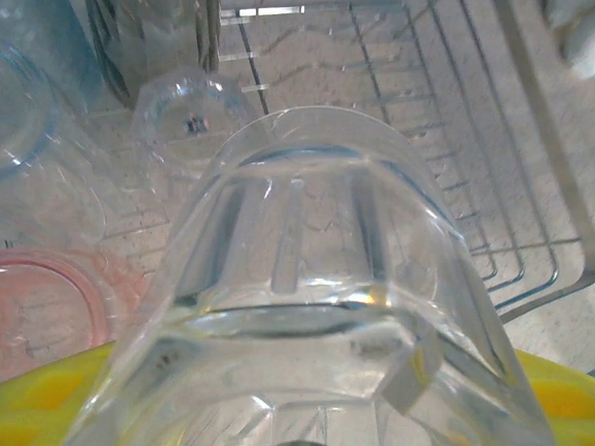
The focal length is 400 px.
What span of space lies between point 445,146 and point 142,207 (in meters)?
0.293

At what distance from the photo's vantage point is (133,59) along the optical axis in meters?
0.221

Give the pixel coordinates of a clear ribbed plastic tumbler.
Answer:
(314, 277)

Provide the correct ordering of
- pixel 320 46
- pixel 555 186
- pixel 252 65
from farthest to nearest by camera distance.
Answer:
pixel 555 186
pixel 320 46
pixel 252 65

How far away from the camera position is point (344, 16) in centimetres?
39.1

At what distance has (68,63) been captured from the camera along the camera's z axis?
226mm

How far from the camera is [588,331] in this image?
0.420 metres

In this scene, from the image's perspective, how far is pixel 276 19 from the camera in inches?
14.46

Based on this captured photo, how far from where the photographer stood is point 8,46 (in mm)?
148

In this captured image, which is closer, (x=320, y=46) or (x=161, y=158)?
(x=161, y=158)

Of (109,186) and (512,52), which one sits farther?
(512,52)

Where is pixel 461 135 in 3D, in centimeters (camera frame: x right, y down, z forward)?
(17.2, -9.2, 41.2)

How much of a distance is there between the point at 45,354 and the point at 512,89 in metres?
0.491

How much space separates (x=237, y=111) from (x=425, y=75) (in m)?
0.267

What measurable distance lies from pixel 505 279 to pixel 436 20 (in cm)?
28.5

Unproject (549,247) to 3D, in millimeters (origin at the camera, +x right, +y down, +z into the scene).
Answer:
(271, 26, 423)

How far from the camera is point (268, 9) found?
0.366m

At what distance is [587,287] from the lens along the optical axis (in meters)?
0.429
